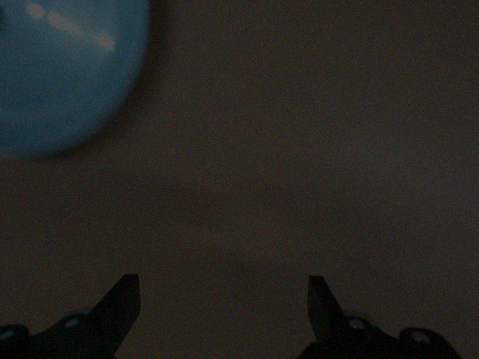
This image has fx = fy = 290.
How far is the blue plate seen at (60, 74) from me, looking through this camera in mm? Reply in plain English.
Seen from the camera, the blue plate seen at (60, 74) lies at a depth of 203 mm.
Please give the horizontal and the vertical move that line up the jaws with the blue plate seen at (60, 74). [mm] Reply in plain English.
Getting the TCP in line with the blue plate seen at (60, 74) takes 118 mm left and 135 mm up.
